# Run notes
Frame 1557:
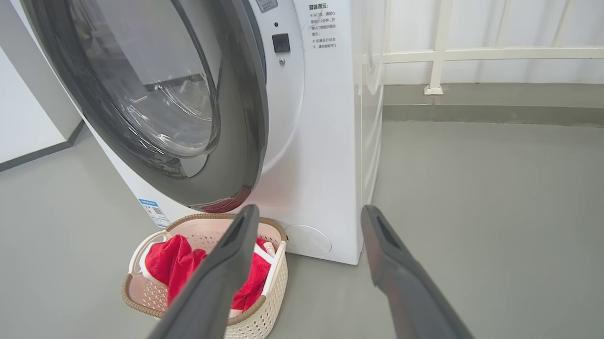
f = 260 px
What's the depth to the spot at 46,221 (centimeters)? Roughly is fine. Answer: roughly 83 centimeters
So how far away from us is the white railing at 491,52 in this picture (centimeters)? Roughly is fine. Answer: roughly 85 centimeters
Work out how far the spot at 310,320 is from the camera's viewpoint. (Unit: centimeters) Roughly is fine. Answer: roughly 45 centimeters
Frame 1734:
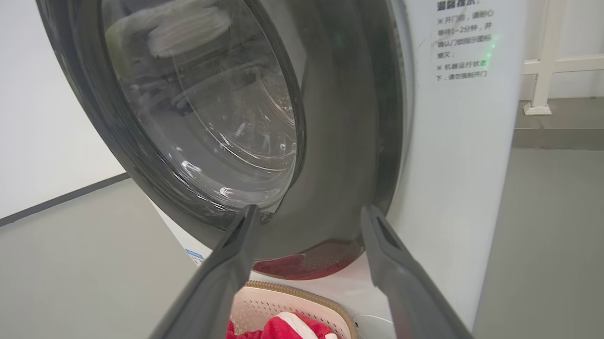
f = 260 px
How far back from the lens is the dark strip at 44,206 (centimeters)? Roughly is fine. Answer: roughly 136 centimeters
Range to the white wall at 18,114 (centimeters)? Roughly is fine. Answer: roughly 115 centimeters
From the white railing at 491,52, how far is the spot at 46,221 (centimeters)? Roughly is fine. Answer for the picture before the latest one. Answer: roughly 160 centimeters
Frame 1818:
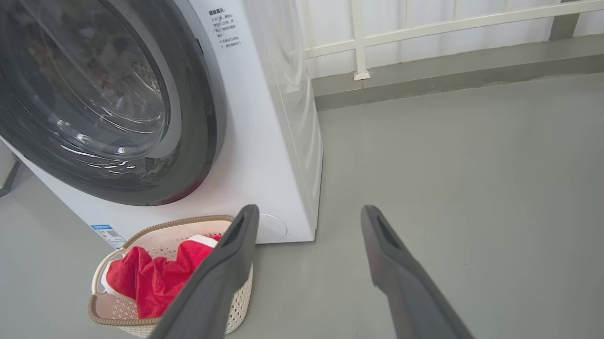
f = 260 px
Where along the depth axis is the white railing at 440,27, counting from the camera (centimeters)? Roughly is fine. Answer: roughly 95 centimeters
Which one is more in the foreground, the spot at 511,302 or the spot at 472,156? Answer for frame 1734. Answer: the spot at 472,156
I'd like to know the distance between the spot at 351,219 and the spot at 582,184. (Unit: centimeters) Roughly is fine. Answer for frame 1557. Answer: roughly 63 centimeters
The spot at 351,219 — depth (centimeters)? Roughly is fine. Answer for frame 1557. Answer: roughly 43 centimeters
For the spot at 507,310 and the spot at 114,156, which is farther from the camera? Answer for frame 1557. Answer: the spot at 114,156
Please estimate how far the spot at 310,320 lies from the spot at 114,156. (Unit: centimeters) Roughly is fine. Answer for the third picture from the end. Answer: roughly 54 centimeters
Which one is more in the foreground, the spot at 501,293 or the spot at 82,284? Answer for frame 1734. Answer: the spot at 501,293
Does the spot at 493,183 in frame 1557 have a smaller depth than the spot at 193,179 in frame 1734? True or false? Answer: false
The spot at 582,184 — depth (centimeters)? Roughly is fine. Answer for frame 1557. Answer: roughly 60 centimeters
